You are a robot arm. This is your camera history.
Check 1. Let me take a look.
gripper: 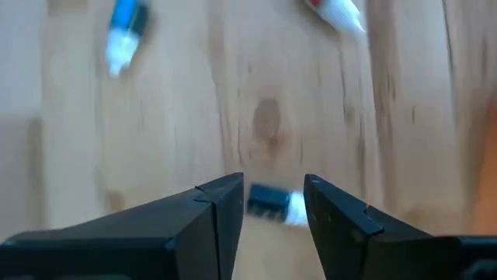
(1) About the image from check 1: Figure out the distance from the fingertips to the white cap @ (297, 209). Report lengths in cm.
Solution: 5.2
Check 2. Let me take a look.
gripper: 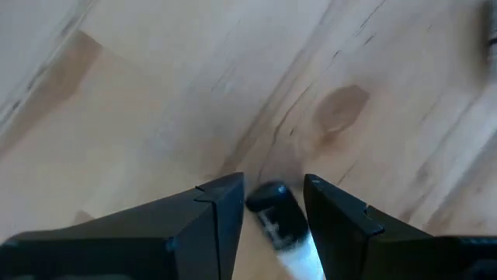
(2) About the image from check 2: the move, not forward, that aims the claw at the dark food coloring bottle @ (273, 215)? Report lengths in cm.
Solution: left: 0.2; down: 1.2
